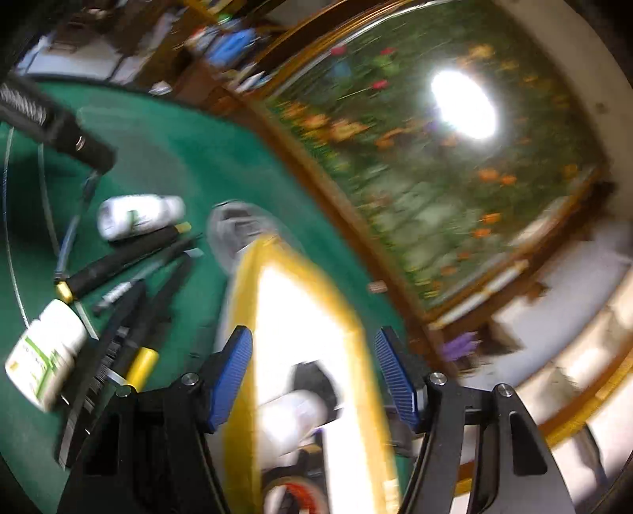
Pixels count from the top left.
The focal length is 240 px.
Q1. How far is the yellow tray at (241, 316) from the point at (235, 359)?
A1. 8 centimeters.

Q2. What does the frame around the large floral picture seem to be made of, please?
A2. Wood, it seems.

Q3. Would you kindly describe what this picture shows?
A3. A black gripper with blue pads is over a green surface holding pens, white bottles and a yellow-edged container, with a large framed floral picture beyond.

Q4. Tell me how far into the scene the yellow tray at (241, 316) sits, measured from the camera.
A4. 17 centimeters.

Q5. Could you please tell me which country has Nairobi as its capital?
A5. Nairobi is the capital of Kenya.

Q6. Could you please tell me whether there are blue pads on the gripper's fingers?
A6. Yes, there are.

